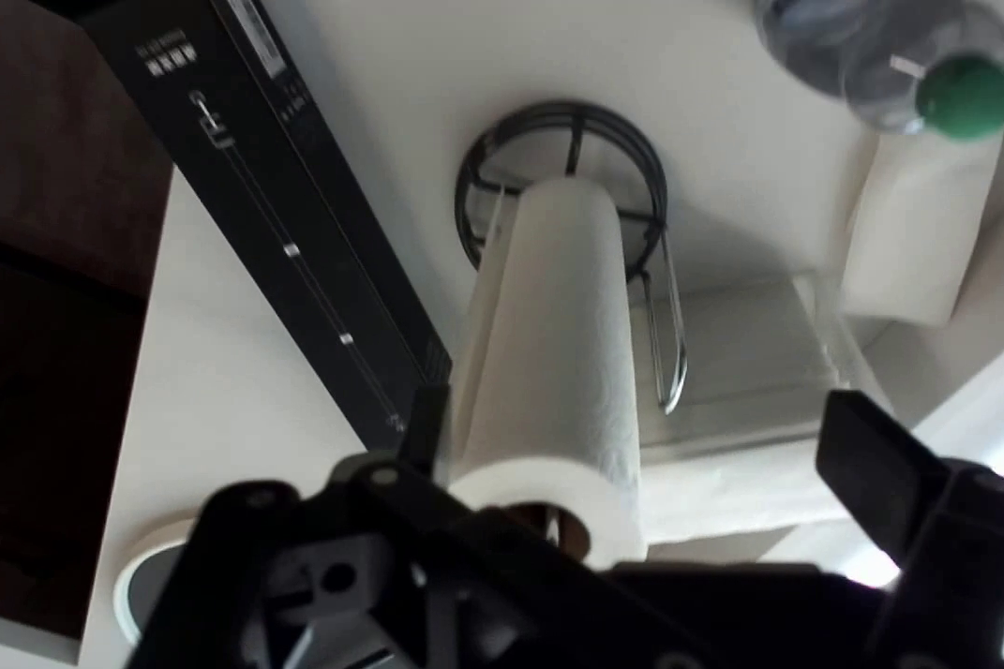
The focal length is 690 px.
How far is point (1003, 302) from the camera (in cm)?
49.5
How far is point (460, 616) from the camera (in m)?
0.098
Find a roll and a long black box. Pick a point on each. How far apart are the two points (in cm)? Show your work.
Roll: at (544, 451), depth ≈ 26.4 cm
Long black box: at (194, 52), depth ≈ 43.6 cm
Difference in the image plane ≈ 30.9 cm
Depth difference = 43.6 − 26.4 = 17.2 cm
Distance = √(difference in the image plane² + depth difference²) = √(30.9² + 17.2²) = 35.4 cm
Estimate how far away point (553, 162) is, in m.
0.525
